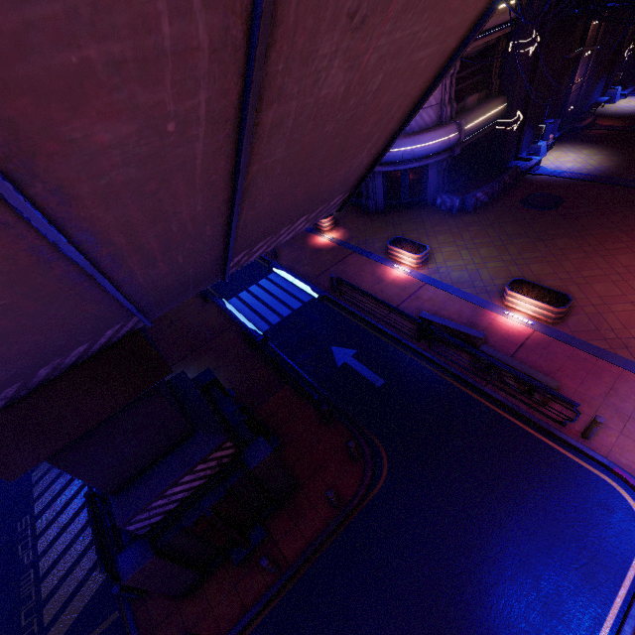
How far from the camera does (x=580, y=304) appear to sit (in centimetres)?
1288

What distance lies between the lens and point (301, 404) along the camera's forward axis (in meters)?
12.1

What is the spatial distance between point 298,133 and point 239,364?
12.3 m

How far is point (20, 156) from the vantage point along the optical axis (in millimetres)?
1478

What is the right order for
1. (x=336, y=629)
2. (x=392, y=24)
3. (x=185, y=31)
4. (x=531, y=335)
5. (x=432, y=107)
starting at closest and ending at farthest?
(x=185, y=31)
(x=392, y=24)
(x=336, y=629)
(x=531, y=335)
(x=432, y=107)

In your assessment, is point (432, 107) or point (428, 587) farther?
point (432, 107)

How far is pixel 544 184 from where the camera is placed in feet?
65.7

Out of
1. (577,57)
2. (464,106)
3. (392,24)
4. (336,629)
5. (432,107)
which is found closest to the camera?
(392,24)

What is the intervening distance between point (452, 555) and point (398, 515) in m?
1.55

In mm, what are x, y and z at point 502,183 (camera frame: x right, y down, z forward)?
(11629, -8449, 19953)

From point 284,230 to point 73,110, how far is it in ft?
13.4

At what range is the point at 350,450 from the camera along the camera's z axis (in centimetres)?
969

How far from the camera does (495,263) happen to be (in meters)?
15.6

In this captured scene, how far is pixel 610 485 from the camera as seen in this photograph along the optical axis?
28.3 ft

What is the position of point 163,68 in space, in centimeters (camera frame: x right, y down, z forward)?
(-75, -121, 154)

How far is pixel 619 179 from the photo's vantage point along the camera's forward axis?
1864cm

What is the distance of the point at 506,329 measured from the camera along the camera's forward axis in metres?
12.7

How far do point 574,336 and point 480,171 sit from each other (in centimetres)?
1539

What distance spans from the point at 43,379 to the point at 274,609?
811 centimetres

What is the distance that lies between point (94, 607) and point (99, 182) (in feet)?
40.8

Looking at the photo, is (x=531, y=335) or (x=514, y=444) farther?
(x=531, y=335)

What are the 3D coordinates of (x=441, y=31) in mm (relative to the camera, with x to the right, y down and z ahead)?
(1131, -2620, 2906)
